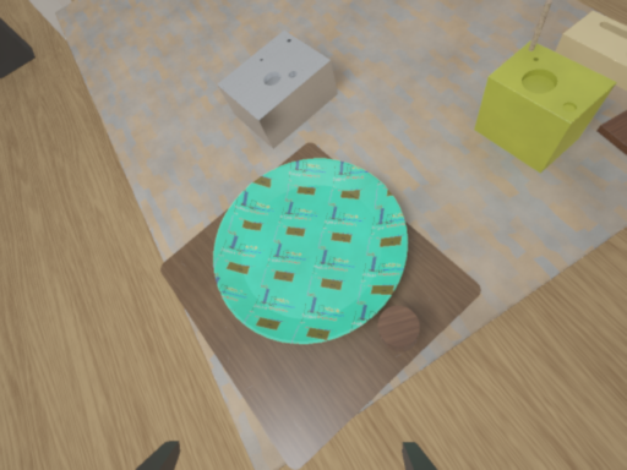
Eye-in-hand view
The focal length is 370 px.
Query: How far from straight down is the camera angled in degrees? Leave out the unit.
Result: 27
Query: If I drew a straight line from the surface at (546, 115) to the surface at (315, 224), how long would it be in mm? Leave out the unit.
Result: 240
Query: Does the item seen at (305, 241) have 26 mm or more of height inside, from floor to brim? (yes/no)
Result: No
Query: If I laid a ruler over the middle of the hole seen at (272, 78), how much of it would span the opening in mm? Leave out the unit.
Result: 22
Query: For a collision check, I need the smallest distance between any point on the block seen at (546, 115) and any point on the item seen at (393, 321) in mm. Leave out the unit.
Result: 206
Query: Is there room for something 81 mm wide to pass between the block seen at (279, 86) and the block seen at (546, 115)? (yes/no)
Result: Yes
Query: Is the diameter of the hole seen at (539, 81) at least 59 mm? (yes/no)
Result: No
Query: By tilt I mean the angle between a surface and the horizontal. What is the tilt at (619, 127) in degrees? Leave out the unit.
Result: 0
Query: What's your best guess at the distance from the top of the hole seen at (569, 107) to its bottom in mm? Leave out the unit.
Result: 3
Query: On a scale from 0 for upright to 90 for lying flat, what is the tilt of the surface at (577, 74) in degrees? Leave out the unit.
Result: 90
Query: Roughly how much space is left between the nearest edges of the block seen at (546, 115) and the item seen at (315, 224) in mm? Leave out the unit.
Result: 128
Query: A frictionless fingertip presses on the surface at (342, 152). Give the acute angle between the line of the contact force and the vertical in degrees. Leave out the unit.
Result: 0
